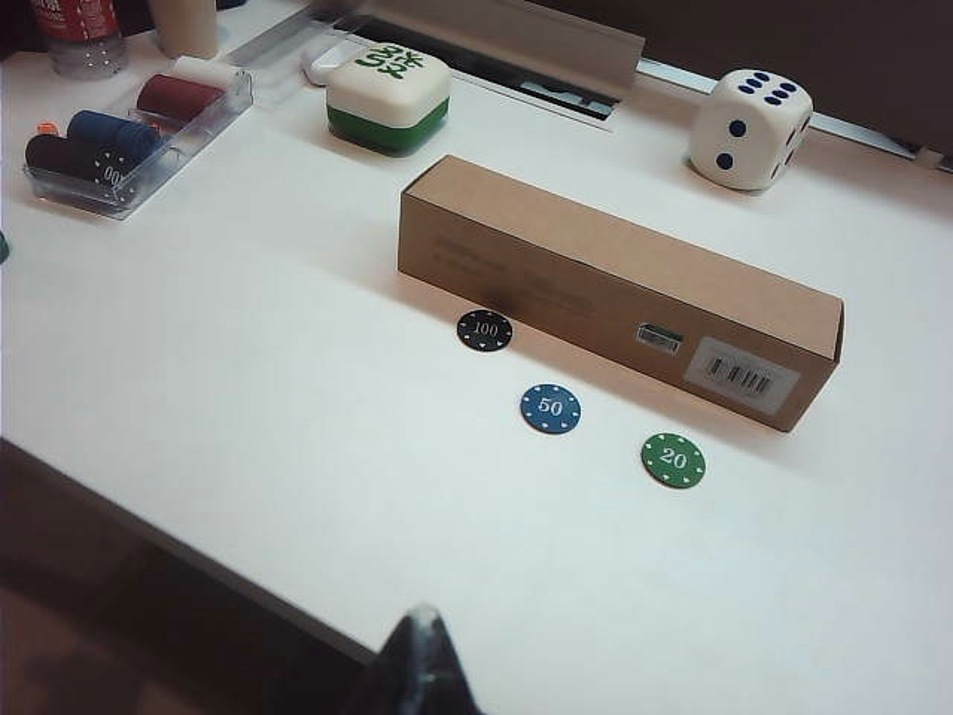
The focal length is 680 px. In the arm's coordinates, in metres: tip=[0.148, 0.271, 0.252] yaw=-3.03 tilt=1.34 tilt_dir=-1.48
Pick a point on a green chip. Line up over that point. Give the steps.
Green chip: at (673, 461)
Spot straight below the gripper: below the picture
Gap right in the picture ≈ 0.141 m
Gap up in the picture ≈ 0.207 m
Picture right, in the arm's axes = (cos(yaw), sin(yaw)) = (cos(-3.03), sin(-3.03)) = (-0.994, -0.111)
Picture up, in the arm's axes = (-sin(yaw), cos(yaw)) = (0.111, -0.994)
Move = gap right × picture right + gap up × picture up = 0.141 × (-0.994, -0.111) + 0.207 × (0.111, -0.994) = (-0.117, -0.221) m
Goal = tip + move = (0.148, 0.271) + (-0.117, -0.221) = (0.031, 0.050) m
Distance to move = √((-0.117)² + (-0.221)²) = 0.250 m
Lined up already (within 0.02 m)? 0.250 ≥ 0.02, so no
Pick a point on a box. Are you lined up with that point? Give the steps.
Box: at (716, 326)
Spot straight below the gripper: below the picture
Gap right in the picture ≈ 0.162 m
Gap up in the picture ≈ 0.267 m
Picture right, in the arm's axes = (cos(yaw), sin(yaw)) = (cos(-3.03), sin(-3.03)) = (-0.994, -0.111)
Picture up, in the arm's axes = (-sin(yaw), cos(yaw)) = (0.111, -0.994)
Move = gap right × picture right + gap up × picture up = 0.162 × (-0.994, -0.111) + 0.267 × (0.111, -0.994) = (-0.131, -0.283) m
Goal = tip + move = (0.148, 0.271) + (-0.131, -0.283) = (0.017, -0.012) m
Distance to move = √((-0.131)² + (-0.283)²) = 0.312 m
Lined up (within 0.02 m)? 0.312 ≥ 0.02, so no
